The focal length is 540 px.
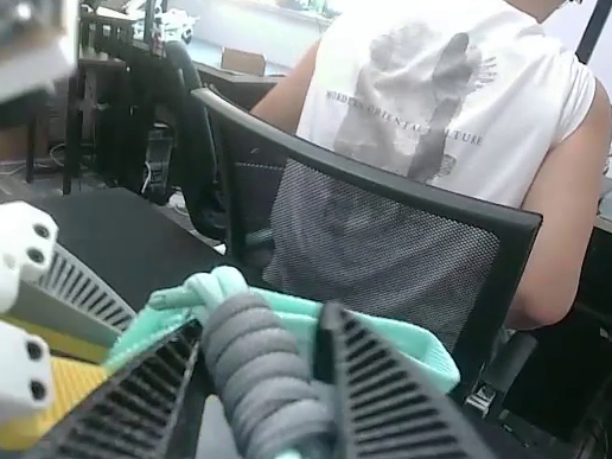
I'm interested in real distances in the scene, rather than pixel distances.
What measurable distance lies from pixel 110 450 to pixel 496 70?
66.3 cm

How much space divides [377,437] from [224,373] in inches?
1.43

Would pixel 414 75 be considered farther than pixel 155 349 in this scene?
Yes

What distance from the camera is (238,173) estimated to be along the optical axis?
727mm

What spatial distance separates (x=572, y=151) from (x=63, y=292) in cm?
63.0

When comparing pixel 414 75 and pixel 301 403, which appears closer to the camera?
pixel 301 403

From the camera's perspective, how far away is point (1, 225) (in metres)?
0.137

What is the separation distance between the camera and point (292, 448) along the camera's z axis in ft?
0.311

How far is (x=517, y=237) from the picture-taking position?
55.7cm

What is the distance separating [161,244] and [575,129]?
19.96 inches

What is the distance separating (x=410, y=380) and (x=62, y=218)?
635mm

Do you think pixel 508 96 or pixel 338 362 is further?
pixel 508 96

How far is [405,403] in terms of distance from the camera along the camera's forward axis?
0.305 feet

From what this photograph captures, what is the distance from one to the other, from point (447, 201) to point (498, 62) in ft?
0.695

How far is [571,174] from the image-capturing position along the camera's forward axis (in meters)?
0.649

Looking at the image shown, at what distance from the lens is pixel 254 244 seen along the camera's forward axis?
0.760 m

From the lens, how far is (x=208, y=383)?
4.57 inches

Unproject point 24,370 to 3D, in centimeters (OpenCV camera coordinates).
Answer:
(-6.3, 3.2, 11.7)

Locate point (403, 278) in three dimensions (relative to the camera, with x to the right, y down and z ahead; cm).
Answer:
(11.2, 5.6, 62.5)

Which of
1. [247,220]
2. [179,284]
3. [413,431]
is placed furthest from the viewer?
[247,220]

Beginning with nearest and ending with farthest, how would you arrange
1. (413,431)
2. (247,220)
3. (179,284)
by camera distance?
1. (413,431)
2. (179,284)
3. (247,220)

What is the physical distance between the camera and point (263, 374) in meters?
0.107

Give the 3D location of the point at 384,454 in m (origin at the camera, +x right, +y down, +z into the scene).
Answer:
(0.012, 0.035, 0.084)
